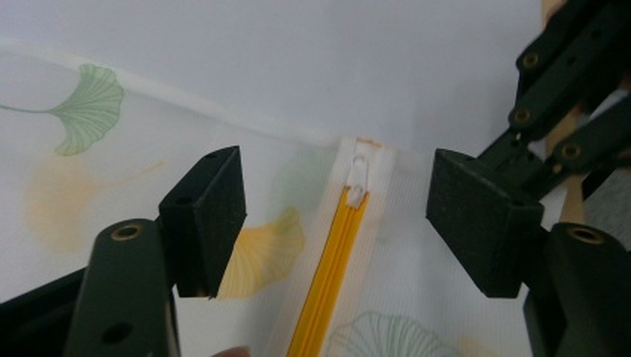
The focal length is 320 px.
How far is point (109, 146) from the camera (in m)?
0.159
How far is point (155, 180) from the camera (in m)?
0.152
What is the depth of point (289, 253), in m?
0.138
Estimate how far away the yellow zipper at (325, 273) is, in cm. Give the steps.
Actual size ≈ 1.2 cm
Opposite edges: (316, 270), (342, 279)
Size in the image = √((342 − 316)² + (279 − 270)²) = 28 px
Depth = focal length × actual size ÷ size in the image = 320 × 1.2 ÷ 28 = 13.7 cm
